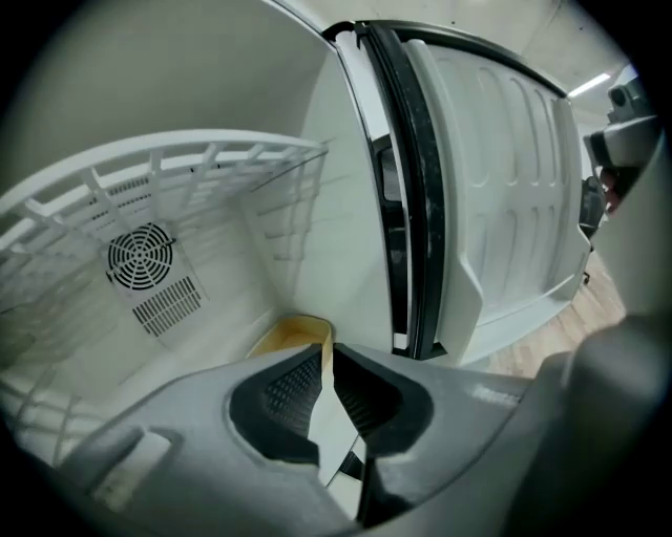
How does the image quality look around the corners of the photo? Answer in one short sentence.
The corners are dark, with a rounded fisheye-style border around the view.

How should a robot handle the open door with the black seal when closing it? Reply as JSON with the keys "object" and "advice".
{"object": "open door with black seal", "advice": "Make sure the gripper is clear of the doorway, then push the door gently and steadily until the seal meets the frame."}

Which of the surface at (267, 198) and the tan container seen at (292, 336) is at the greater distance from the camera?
Looks like the tan container seen at (292, 336).

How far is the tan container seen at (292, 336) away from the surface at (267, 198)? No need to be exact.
Straight line: 24 centimetres.

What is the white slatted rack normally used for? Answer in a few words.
Holding items on a shelf

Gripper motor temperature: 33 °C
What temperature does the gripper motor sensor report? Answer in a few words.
33 °C

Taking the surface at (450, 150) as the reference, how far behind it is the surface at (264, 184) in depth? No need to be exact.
Just about 9 centimetres.

